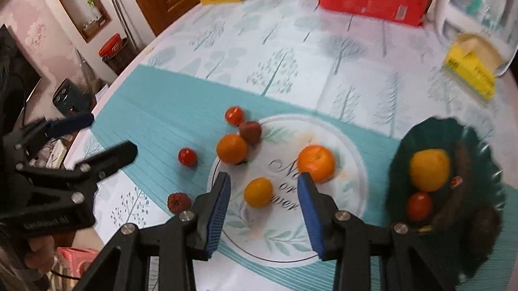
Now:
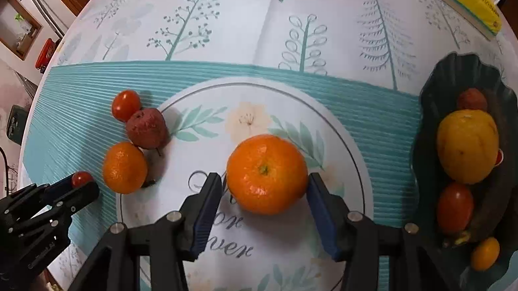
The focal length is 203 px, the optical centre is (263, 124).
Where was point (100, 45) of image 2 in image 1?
[201, 66]
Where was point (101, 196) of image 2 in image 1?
[197, 166]
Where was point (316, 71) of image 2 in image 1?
[348, 121]
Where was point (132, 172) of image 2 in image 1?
[240, 151]
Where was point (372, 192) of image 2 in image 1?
[367, 189]
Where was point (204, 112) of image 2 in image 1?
[284, 130]
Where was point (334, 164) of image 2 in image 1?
[349, 169]
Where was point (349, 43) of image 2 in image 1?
[370, 107]
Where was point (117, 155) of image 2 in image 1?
[230, 141]
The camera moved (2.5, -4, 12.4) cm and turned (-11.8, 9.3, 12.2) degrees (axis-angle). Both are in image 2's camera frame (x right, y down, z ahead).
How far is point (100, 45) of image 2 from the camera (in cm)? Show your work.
In image 1: (201, 66)
Lens distortion: too large to triangulate
Depth ≈ 21.1 cm
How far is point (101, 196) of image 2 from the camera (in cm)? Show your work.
In image 1: (197, 166)
Lens distortion: too large to triangulate
Depth ≈ 13.7 cm
